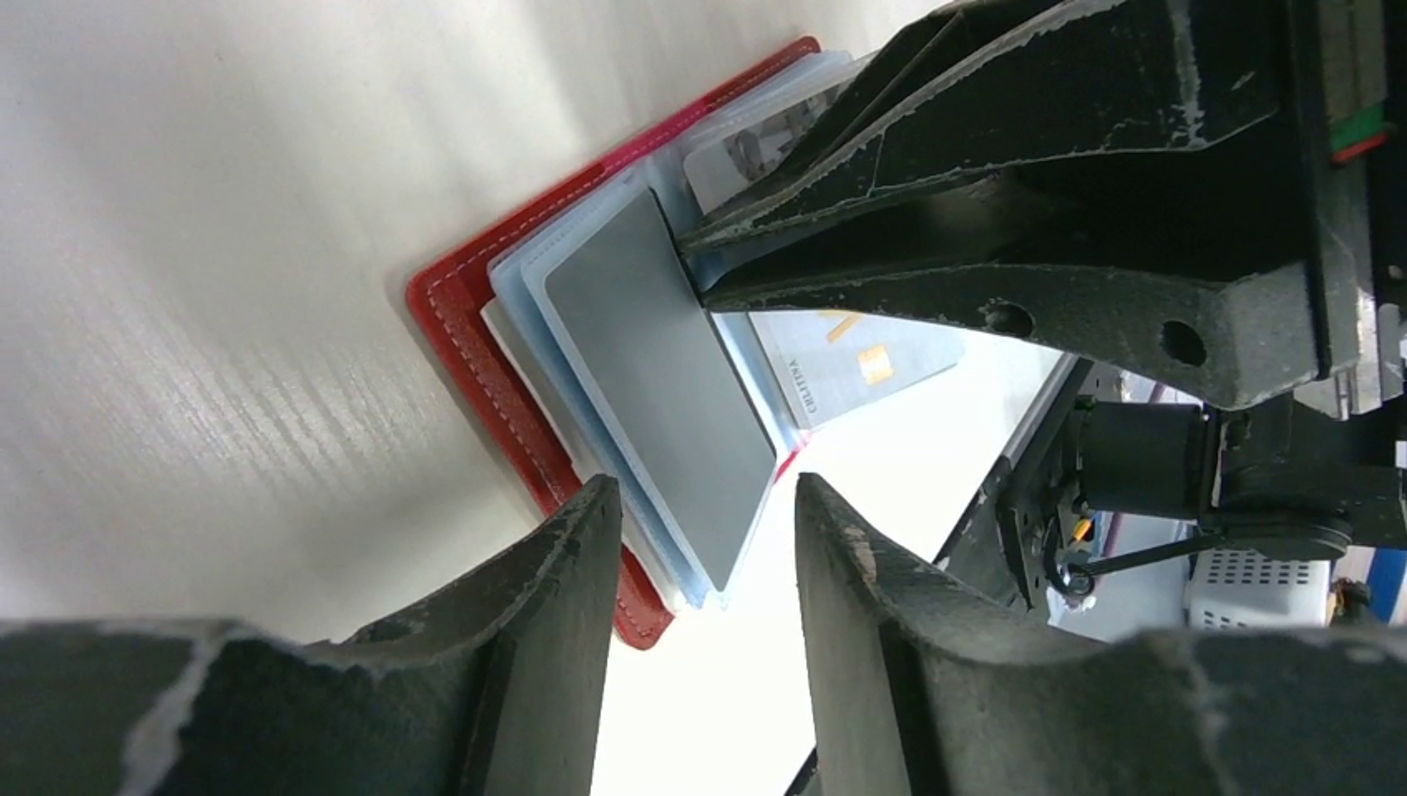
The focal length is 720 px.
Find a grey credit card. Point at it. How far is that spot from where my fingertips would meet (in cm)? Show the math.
Where the fingertips would meet: pixel (705, 490), depth ≈ 14.9 cm
Grey credit card: pixel (676, 413), depth ≈ 16.5 cm
Ahead = object depth - fingertip depth = 16.5 - 14.9 = 1.6 cm
Right of the fingertips ≈ -0.7 cm
Down from the fingertips ≈ -1.6 cm
Total distance = sqrt(ahead^2 + right^2 + down^2) = sqrt(1.6^2 + (-0.7)^2 + (-1.6)^2) = 2.4 cm
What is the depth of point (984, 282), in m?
0.132
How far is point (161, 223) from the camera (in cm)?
10.6
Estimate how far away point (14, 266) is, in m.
0.095
